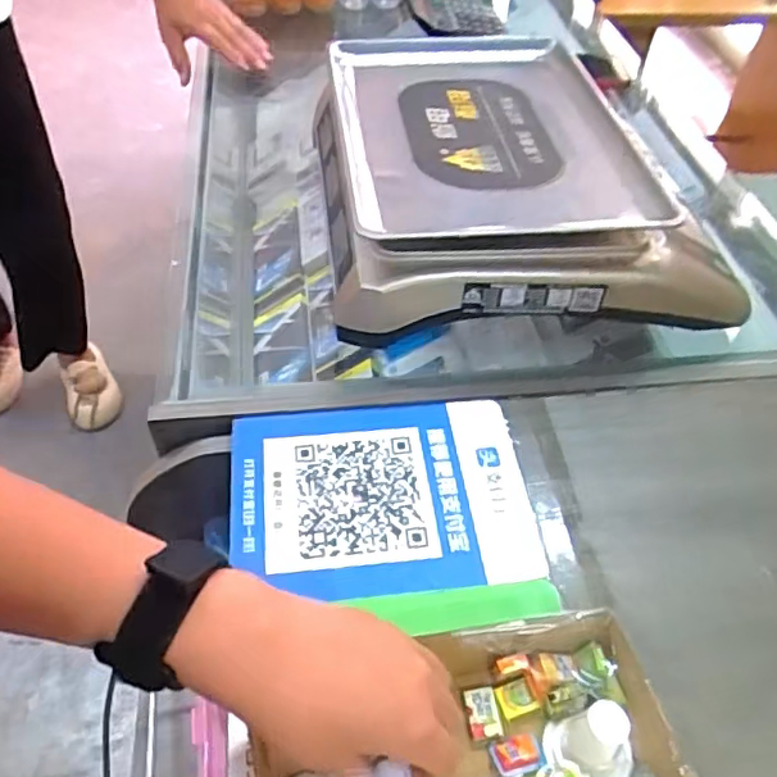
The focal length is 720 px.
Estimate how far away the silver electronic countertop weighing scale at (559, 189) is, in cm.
65.3
